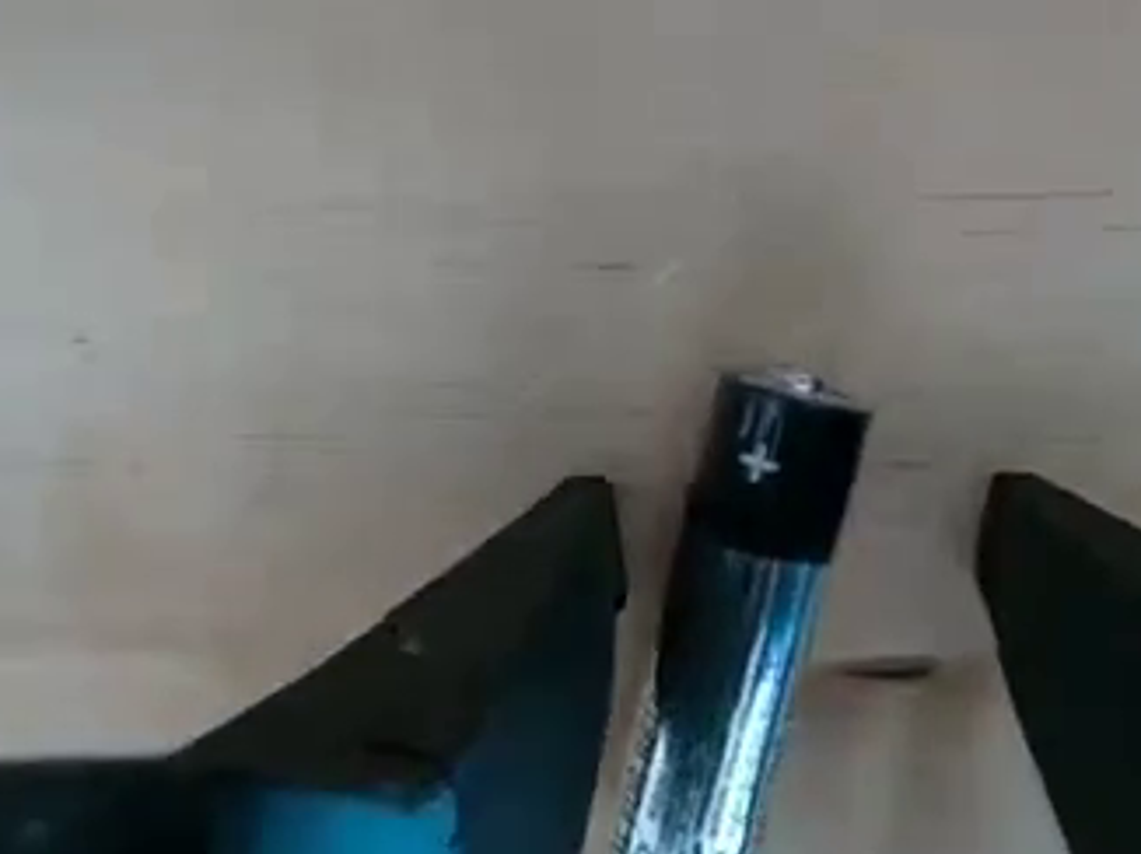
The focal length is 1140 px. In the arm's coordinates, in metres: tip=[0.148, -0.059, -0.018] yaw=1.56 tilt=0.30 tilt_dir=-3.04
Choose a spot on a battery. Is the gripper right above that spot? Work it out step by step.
Battery: pixel (775, 470)
Spot straight below the gripper: (812, 520)
Gap right in the image ≈ -0.004 m
Gap up in the image ≈ 0.007 m
Image right, in the arm's axes = (cos(yaw), sin(yaw)) = (cos(1.56), sin(1.56)) = (0.011, 1.000)
Image up, in the arm's axes = (-sin(yaw), cos(yaw)) = (-1.000, 0.011)
Move = gap right × image right + gap up × image up = -0.004 × (0.011, 1.000) + 0.007 × (-1.000, 0.011) = (-0.007, -0.004) m
Goal = tip + move = (0.148, -0.059) + (-0.007, -0.004) = (0.141, -0.063) m
Length of the move = √((-0.007)² + (-0.004)²) = 0.008 m
Lined up (within 0.02 m)? 0.008 < 0.02, so yes
